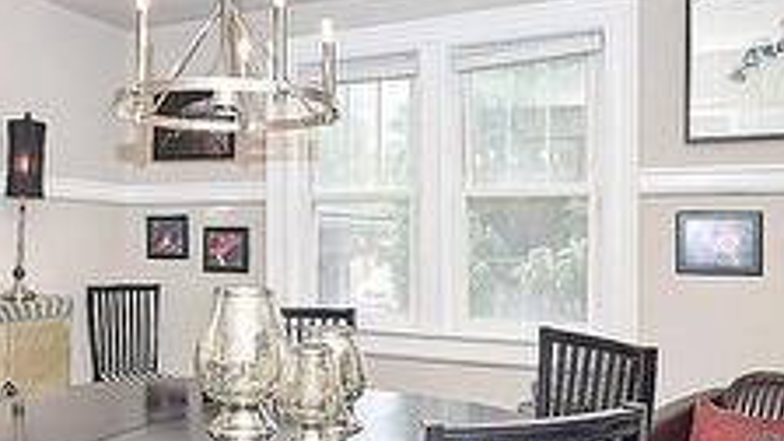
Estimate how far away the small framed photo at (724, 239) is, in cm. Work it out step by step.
Endpoints: (674, 243), (763, 243)
Real span ≈ 36.1 cm
Span in pixels = 763 - 674 = 89 px
Focal length ≈ 840 px
Depth = focal length * real span / span in pixels = 840 * 36.1 / 89 = 340.7 cm
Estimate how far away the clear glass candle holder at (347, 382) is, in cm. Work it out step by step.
Endpoints: (329, 324), (359, 432)
Real span ≈ 27.8 cm
Span in pixels = sqrt((359 - 329)^2 + (432 - 324)^2) = 112 px
Depth = focal length * real span / span in pixels = 840 * 27.8 / 112 = 208.5 cm
